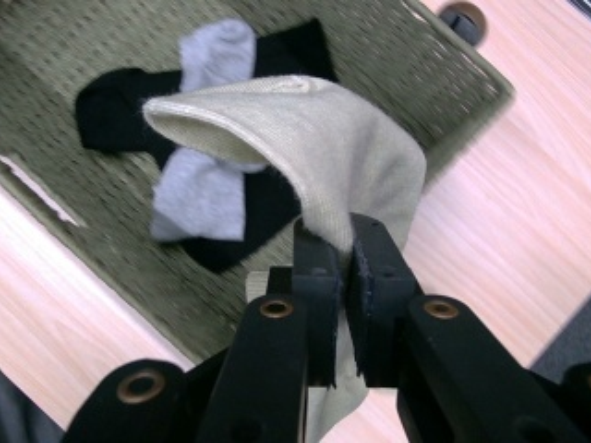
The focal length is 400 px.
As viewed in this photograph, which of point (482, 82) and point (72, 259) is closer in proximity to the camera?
point (482, 82)

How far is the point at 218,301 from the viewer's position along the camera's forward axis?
1.169 feet

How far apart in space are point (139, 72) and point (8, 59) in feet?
0.414

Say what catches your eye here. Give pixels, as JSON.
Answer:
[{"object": "cream sock", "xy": [344, 167]}]

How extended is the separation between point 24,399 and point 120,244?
0.644 feet

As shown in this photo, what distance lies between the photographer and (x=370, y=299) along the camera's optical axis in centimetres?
7.9

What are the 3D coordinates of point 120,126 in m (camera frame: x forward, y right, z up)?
(0.348, -0.151, 0.082)

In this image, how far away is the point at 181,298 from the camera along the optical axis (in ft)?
1.055

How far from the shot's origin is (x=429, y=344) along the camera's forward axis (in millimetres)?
63

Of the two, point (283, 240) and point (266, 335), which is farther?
point (283, 240)

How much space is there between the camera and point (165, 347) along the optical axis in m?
0.362

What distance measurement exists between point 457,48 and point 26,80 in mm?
366

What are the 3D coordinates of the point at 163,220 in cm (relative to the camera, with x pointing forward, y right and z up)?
(33.2, -10.8, 0.1)

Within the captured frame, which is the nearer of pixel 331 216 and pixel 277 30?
pixel 331 216

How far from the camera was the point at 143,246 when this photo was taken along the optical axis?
1.154 feet

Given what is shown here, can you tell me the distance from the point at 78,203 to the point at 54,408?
7.70 inches

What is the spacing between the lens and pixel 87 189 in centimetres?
36.2

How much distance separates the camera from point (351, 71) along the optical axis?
361 mm
